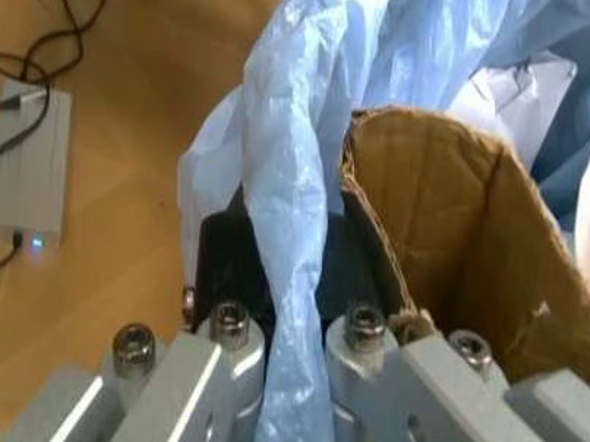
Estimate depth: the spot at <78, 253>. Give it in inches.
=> Approximately 34.4 inches
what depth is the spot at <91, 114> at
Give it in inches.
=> Approximately 39.8 inches
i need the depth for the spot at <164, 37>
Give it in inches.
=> Approximately 48.0 inches
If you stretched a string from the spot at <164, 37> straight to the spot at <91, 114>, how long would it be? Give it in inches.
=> Approximately 11.8 inches
